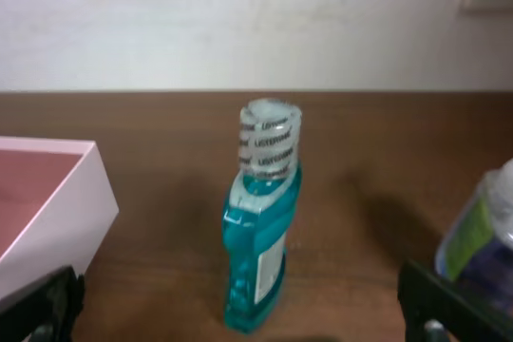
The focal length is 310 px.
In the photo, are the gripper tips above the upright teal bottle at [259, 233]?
No
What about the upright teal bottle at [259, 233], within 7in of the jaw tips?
Yes
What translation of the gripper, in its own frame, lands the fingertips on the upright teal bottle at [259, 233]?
Right: 0.7in, down: 1.2in, forward: 2.6in
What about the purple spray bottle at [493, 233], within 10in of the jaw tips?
Yes
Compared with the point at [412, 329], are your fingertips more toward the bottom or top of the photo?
Top
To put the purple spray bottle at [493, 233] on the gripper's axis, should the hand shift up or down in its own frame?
Down
